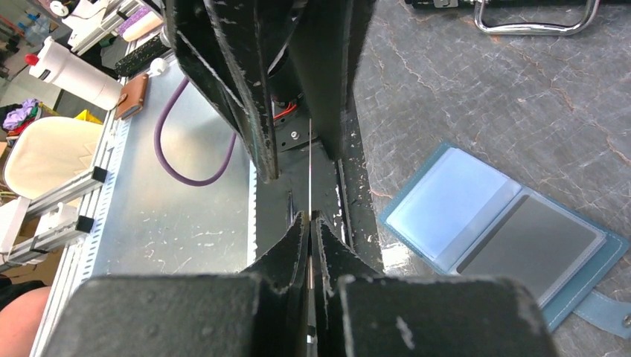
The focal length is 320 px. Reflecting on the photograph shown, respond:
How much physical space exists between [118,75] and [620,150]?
0.966 metres

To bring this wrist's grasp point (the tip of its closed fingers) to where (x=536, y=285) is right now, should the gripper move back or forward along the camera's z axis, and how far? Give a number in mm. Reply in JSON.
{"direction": "forward", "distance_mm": 82}

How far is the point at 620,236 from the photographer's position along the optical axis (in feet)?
0.737

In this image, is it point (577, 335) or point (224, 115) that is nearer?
point (224, 115)

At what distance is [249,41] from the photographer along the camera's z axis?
0.386 ft

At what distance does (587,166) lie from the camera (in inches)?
9.97

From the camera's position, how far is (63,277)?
579 millimetres

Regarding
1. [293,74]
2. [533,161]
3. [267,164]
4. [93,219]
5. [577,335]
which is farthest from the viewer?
[93,219]

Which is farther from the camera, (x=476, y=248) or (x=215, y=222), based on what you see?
(x=215, y=222)

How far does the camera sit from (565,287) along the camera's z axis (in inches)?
8.88

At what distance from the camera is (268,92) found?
0.134 meters

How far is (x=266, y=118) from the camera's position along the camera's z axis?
0.137 meters

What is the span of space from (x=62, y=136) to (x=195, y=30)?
1.288m

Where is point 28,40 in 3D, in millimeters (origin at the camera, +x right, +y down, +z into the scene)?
(-3781, -1847, 4227)

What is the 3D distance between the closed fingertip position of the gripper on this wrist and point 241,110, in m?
0.061

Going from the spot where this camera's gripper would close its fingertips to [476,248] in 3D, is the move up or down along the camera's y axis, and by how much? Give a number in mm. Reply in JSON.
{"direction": "down", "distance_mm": 39}

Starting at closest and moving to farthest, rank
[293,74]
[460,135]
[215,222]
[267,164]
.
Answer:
[267,164], [460,135], [293,74], [215,222]

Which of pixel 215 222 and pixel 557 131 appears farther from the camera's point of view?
pixel 215 222

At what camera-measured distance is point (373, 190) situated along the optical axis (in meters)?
0.341

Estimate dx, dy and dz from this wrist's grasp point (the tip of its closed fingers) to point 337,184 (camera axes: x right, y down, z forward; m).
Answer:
(0.028, -0.011, 0.216)

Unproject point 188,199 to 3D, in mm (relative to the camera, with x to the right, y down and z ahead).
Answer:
(-190, 30, 487)

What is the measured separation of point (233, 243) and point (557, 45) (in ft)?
1.332

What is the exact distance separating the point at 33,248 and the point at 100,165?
0.201 meters

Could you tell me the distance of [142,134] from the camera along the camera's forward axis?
0.646m

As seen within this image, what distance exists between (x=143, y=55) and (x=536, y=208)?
827 mm

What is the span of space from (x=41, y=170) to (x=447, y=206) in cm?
131.9

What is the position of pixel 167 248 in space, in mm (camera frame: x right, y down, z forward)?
(-214, 100, 466)
